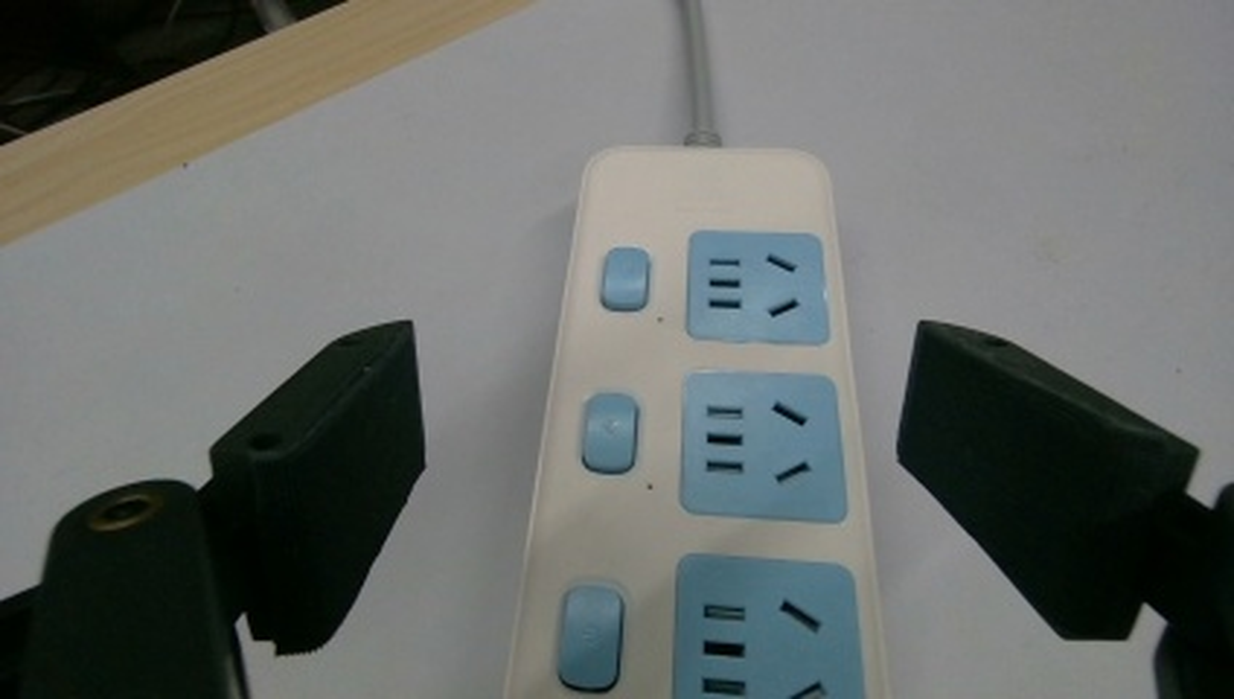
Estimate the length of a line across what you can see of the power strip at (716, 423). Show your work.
Actual size ≈ 6.9 cm
Edges: (545, 423), (857, 423)
Size in the image = 857 - 545 = 312 px
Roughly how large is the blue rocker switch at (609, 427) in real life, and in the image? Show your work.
Actual size ≈ 1.8 cm
Edges: (609, 394), (609, 473)
Size in the image = 473 - 394 = 79 px
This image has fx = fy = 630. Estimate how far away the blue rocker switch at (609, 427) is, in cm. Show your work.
Distance from the camera = focal length × actual size / size in the image = 630 × 1.8 / 79 = 14.4 cm
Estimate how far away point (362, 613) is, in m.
0.15
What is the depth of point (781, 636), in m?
0.12
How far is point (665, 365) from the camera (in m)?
0.15
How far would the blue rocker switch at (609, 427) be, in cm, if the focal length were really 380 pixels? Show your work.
Distance from the camera = focal length × actual size / size in the image = 380 × 1.8 / 79 = 8.7 cm
